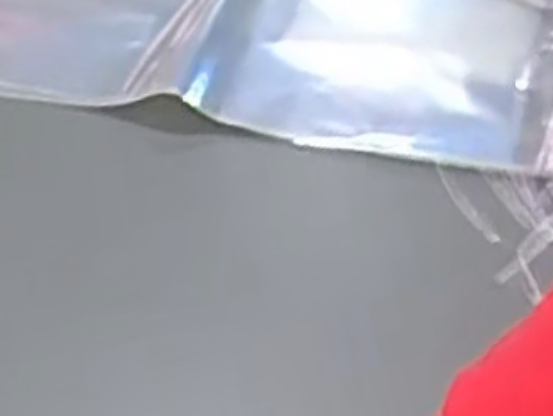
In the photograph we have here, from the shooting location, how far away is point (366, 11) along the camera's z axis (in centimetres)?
84.4

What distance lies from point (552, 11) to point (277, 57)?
20.9 centimetres

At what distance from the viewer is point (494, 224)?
0.66 meters

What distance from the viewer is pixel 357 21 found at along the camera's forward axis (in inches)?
33.20

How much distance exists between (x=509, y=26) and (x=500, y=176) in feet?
0.58

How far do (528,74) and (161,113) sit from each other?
244mm

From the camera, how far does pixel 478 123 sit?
0.75m

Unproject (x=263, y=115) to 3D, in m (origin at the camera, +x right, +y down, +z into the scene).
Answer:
(-0.008, -0.061, 0.776)

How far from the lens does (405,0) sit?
854 mm

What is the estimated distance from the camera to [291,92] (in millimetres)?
790

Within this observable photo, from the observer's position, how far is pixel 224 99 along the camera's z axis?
29.89 inches

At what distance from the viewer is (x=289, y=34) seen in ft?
2.72

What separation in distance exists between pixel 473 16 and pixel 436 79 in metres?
0.08

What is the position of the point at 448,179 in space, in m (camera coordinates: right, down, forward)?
(0.102, -0.017, 0.708)

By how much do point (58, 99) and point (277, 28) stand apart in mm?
164

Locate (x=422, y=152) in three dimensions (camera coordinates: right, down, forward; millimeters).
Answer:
(89, -34, 725)

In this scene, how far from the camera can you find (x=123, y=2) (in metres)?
0.91
